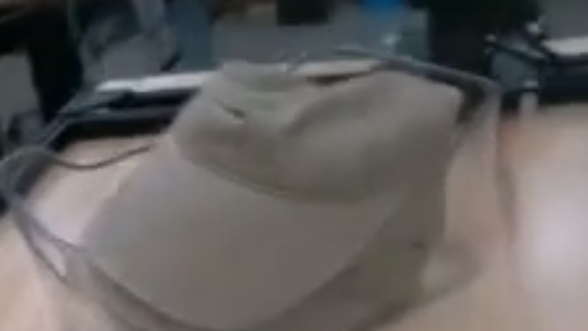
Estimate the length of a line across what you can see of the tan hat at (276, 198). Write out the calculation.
True size ~ 16.2 cm
Edge pixels: (178, 115), (402, 306)
Size in pixels = sqrt((402 - 178)**2 + (306 - 115)**2) = 294 px
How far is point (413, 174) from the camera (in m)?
0.435
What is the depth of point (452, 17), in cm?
68.3
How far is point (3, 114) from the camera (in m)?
3.193
